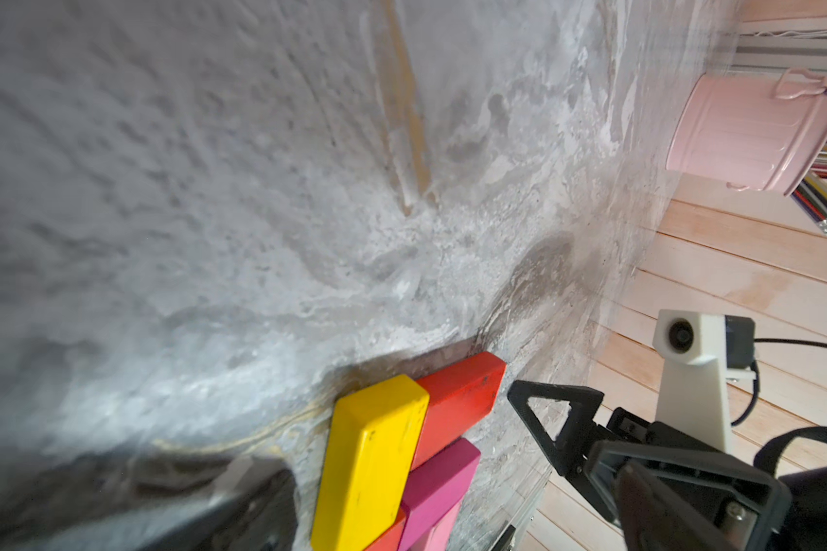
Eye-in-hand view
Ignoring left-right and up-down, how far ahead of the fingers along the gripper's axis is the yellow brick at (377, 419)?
Approximately 9 mm.
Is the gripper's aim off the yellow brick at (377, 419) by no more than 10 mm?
Nope.
